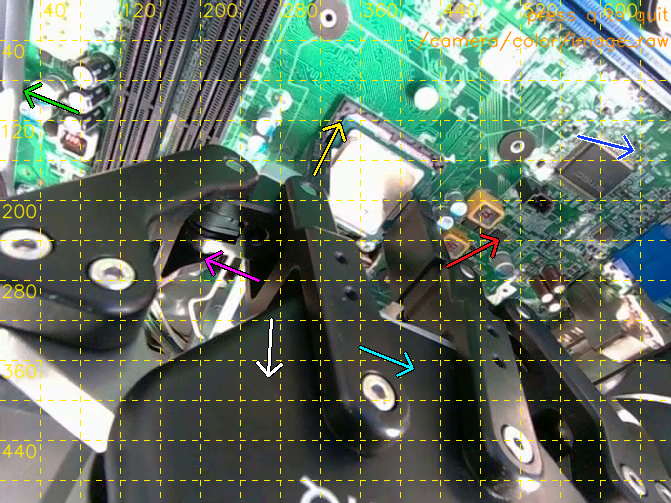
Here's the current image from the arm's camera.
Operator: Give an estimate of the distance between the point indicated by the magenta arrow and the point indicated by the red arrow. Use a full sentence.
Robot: The distance of the point indicated by the magenta arrow from the point indicated by the red arrow is about 5 inches.
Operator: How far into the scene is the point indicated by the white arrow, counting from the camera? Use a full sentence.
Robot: The z-distance from the camera to the point indicated by the white arrow is 3 inches.
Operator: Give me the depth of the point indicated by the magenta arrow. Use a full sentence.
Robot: Judging by eye, the point indicated by the magenta arrow is 4 inches from the camera.
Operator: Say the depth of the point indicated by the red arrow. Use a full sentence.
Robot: From the lens, the point indicated by the red arrow is about 7 inches away.
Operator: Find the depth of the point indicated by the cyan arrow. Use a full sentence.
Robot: In this image, the depth of the point indicated by the cyan arrow is roughly 3 inches.
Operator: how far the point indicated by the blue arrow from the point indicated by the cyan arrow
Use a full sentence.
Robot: The Euclidean distance from the point indicated by the blue arrow to the point indicated by the cyan arrow measures 5 inches.
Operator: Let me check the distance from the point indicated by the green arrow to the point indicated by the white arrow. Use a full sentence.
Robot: The vector from the point indicated by the green arrow to the point indicated by the white arrow has a length of 6 inches.
